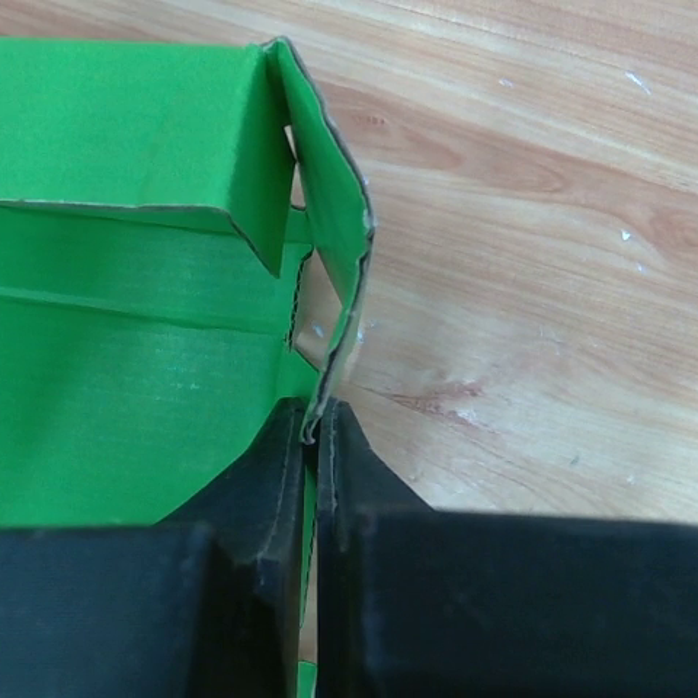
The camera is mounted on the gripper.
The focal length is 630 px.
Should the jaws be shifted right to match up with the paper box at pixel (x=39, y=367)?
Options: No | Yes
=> No
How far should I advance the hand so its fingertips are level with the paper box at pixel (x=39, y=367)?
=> 0.017 metres.
